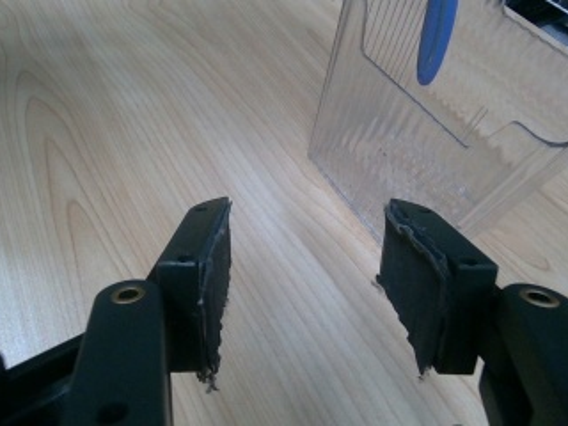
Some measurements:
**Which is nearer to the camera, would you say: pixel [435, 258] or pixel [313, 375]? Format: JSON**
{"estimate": "pixel [435, 258]"}

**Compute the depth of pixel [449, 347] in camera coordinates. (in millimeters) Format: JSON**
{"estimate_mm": 78}

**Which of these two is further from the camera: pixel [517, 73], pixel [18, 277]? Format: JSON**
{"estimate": "pixel [517, 73]"}

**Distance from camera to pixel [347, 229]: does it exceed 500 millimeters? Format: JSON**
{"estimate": false}

